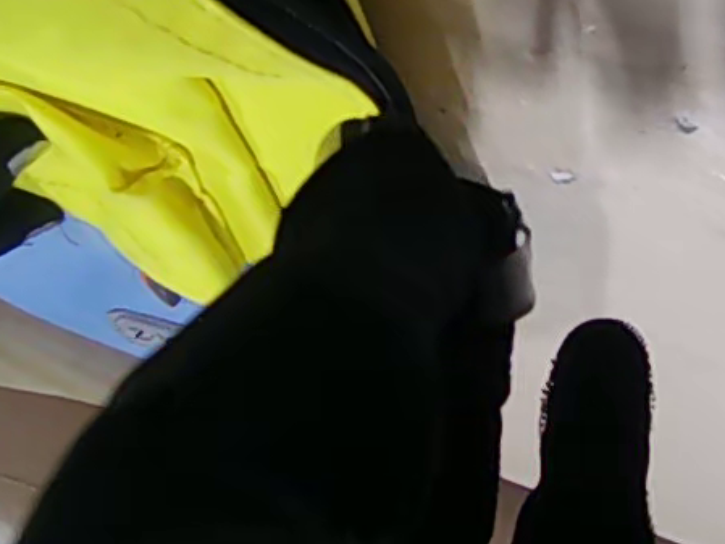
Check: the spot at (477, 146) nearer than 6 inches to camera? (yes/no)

No

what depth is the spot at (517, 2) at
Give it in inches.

7.0 inches

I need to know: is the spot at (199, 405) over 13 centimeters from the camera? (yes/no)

No

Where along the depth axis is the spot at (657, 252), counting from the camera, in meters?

0.234 meters

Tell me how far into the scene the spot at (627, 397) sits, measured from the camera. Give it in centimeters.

13.2 centimeters

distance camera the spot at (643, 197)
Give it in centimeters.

21.5 centimeters

